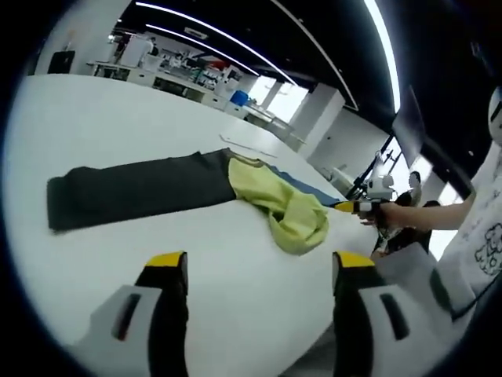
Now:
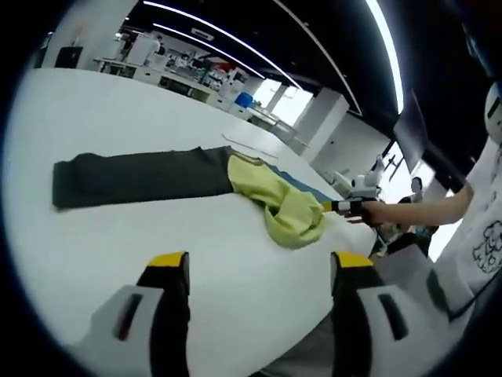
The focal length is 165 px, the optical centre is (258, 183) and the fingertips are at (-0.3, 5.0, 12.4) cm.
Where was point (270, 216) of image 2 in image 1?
[275, 222]
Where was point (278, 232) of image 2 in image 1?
[283, 238]
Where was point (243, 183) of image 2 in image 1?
[246, 188]
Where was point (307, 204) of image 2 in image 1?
[310, 207]
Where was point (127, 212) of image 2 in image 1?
[127, 229]
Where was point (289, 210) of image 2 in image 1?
[294, 215]
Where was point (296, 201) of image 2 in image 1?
[299, 205]
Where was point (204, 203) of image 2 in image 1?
[206, 213]
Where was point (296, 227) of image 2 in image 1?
[301, 232]
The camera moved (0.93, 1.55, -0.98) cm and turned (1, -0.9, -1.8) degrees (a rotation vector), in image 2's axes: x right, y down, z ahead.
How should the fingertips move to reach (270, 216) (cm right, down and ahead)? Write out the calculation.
In image 1: (275, 222)
Lens distortion: small
With the camera's turn undone = (275, 222) rotated by (-1, 0.9, 1.8) degrees = (276, 226)
Shift in y = 226 - 216 = 10 px
Pixels from centre = 226 - 183 = 43 px
Depth = (focal length * move down - pixels from centre * move ahead) / shift = (165 * 1.55 - 43 * (-0.98)) / 10 = (255.75 - (-42.14)) / 10 = 297.89 / 10 = 29.8 cm
Right of the camera ≈ 2.3 cm
Down from the camera ≈ 6.1 cm
Offset = (right, down, depth) - fingertips = (2.3, 6.1, 29.8) - (-0.3, 5.0, 12.4) = (2.6, 1.1, 17.4) cm
If I closed now, would that point be between the fingertips? no
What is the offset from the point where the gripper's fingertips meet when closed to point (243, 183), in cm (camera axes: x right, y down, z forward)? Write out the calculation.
In image 1: (246, 188)
Lens distortion: small
With the camera's turn undone = (246, 188) rotated by (-1, 0.9, 1.8) degrees = (248, 191)
Shift in y = 191 - 183 = 8 px, too small to triangulate
Depth ≈ 33.8 cm
Right of the camera = (x - centre x) * depth / focal length = (243 - 258) * 33.8 / 165 = -3.1 cm
Down from the camera = (y - centre y) * depth / focal length = (183 - 183) * 33.8 / 165 = 0.0 cm
Offset = (right, down, depth) - fingertips = (-3.1, 0.0, 33.8) - (-0.3, 5.0, 12.4) = (-2.8, -5.0, 21.4) cm
If I closed now, would that point be between the fingertips? no
